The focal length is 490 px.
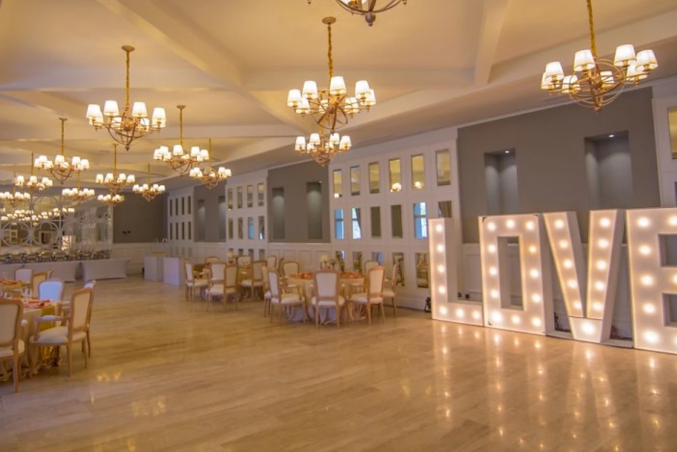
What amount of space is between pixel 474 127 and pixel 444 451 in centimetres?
661

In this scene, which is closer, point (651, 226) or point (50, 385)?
point (50, 385)

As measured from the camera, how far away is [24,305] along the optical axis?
555 cm

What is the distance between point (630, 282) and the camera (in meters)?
6.69

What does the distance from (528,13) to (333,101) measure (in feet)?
7.21

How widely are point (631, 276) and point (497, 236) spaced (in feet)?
6.03

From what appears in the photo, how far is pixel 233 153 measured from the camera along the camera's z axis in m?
12.7

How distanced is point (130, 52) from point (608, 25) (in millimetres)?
5496

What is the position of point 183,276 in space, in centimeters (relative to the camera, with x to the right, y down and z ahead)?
(-454, 145, 1403)

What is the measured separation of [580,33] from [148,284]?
43.4ft

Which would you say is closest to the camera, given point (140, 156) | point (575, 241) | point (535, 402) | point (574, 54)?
point (535, 402)

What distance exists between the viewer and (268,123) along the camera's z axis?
956cm

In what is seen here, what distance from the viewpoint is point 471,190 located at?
9.15 m

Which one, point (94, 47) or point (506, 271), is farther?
point (506, 271)

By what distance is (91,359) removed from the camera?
6.13 meters

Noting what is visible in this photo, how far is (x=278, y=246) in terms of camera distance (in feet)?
44.5

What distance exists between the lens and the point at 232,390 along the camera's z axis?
4933 mm

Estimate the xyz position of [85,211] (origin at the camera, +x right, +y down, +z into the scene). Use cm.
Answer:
(-977, -55, 1800)

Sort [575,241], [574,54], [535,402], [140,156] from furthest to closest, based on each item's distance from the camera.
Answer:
[140,156], [575,241], [574,54], [535,402]

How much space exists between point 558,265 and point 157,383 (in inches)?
217

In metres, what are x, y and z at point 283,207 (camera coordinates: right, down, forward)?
(-1.66, -0.57, 14.20)

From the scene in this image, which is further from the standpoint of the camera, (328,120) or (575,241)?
(575,241)

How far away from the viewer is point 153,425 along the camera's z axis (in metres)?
4.02
